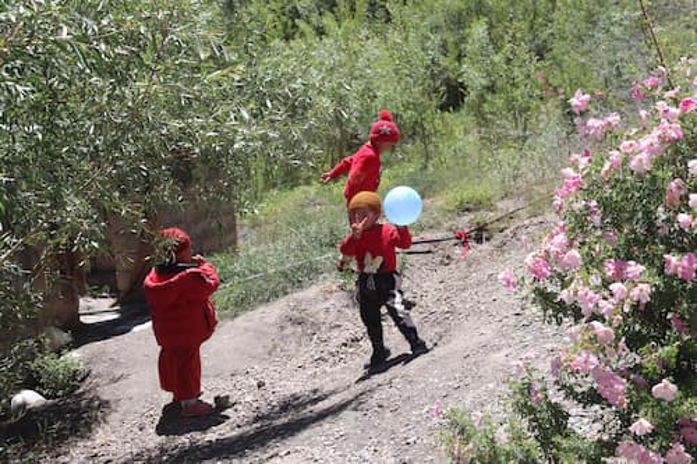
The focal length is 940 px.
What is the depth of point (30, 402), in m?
7.338
